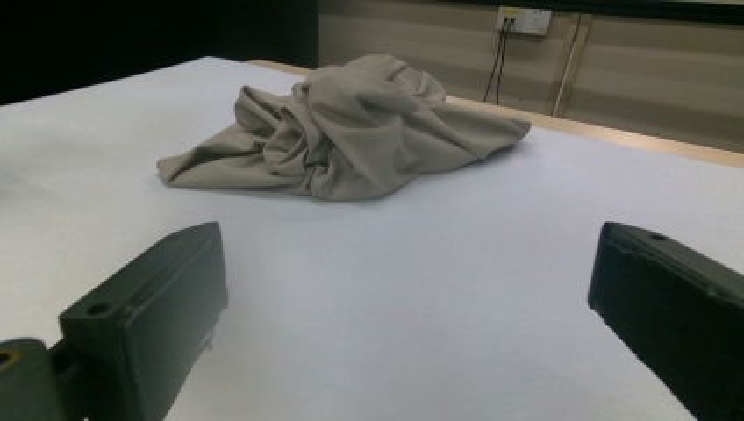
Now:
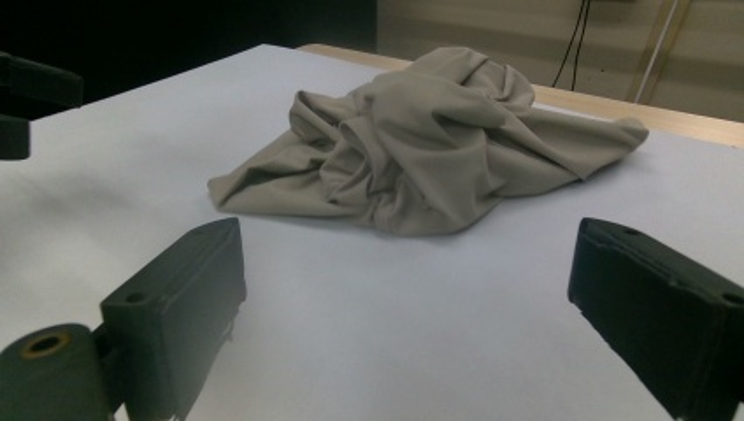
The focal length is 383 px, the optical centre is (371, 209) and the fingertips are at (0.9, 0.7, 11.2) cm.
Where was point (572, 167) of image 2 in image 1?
[473, 149]
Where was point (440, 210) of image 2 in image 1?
[365, 176]
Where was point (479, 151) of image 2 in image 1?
[396, 130]
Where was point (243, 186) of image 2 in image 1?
[191, 165]
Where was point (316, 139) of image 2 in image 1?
[260, 128]
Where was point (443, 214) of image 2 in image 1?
[367, 180]
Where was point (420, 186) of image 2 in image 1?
[348, 157]
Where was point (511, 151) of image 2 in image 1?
[424, 134]
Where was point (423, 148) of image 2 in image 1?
[350, 126]
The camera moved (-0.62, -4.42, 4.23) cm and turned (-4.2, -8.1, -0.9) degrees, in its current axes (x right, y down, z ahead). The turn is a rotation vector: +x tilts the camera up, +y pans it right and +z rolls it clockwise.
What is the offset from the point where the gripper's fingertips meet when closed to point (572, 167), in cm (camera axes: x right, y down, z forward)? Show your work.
In image 1: (473, 149)
Lens distortion: small
Corrected for the turn = (473, 149) rotated by (4.2, 8.1, 0.9) degrees = (537, 118)
Disparity in y = 118 - 167 = -49 px
Pixels from centre = 118 - 209 = -91 px
Depth = (focal length * move down - pixels from centre * move ahead) / disparity = (383 * (-4.42) - (-91) * 4.23) / (-49) = (-1692.86 - (-384.93)) / (-49) = -1307.93 / (-49) = 26.7 cm
Right of the camera ≈ 14.2 cm
Down from the camera ≈ -3.0 cm
Offset = (right, down, depth) - fingertips = (14.2, -3.0, 26.7) - (0.9, 0.7, 11.2) = (13.3, -3.7, 15.5) cm
Between the fingers? no
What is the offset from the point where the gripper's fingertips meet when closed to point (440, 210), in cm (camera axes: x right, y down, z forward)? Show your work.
In image 1: (365, 176)
Lens distortion: small
Corrected for the turn = (365, 176) rotated by (4.2, 8.1, 0.9) degrees = (420, 147)
Disparity in y = 147 - 210 = -63 px
Pixels from centre = 147 - 209 = -62 px
Depth = (focal length * move down - pixels from centre * move ahead) / disparity = (383 * (-4.42) - (-62) * 4.23) / (-63) = (-1692.86 - (-262.26)) / (-63) = -1430.6 / (-63) = 22.7 cm
Right of the camera = (x - centre x) * depth / focal length = (440 - 371) * 22.7 / 383 = 4.1 cm
Down from the camera = (y - centre y) * depth / focal length = (210 - 209) * 22.7 / 383 = 0.1 cm
Offset = (right, down, depth) - fingertips = (4.1, 0.1, 22.7) - (0.9, 0.7, 11.2) = (3.2, -0.6, 11.5) cm
Between the fingers? no
